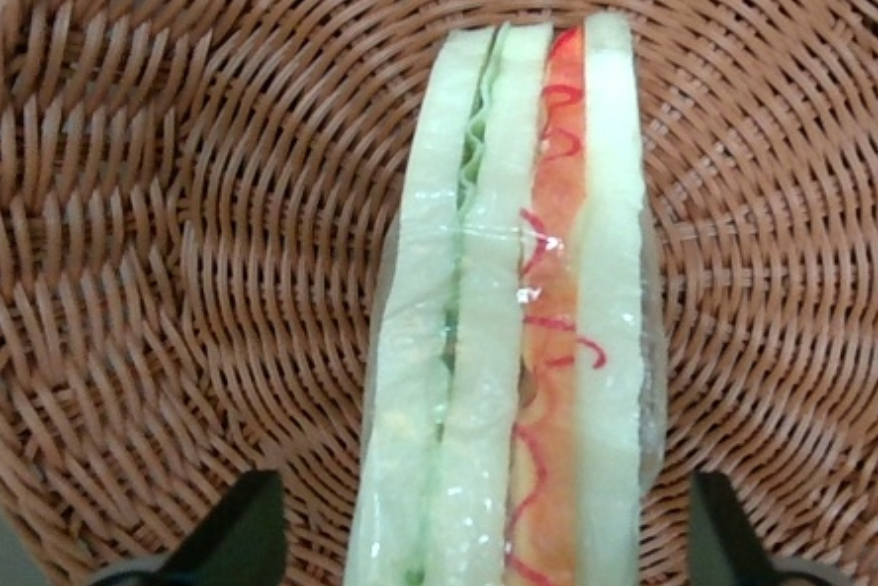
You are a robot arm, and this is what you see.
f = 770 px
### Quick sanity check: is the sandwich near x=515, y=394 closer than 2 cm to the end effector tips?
No.

